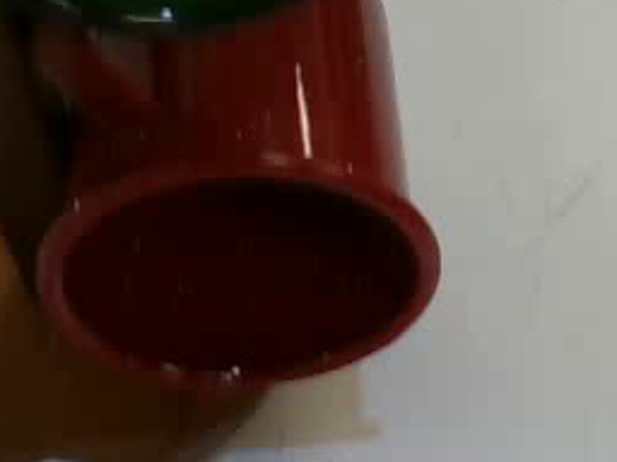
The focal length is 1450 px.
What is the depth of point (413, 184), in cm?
47.6
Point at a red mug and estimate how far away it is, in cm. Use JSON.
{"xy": [237, 244], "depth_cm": 41.4}
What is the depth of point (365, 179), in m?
0.334
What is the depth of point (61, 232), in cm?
34.3
